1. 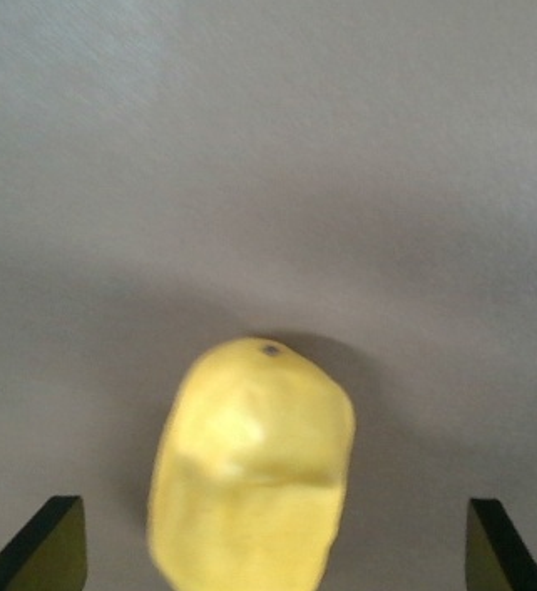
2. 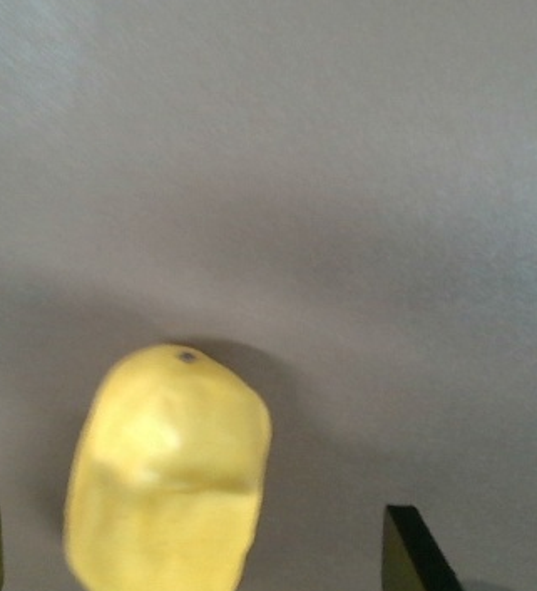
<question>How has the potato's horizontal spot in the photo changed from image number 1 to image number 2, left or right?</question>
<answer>Left.</answer>
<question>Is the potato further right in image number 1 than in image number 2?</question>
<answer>Yes.</answer>
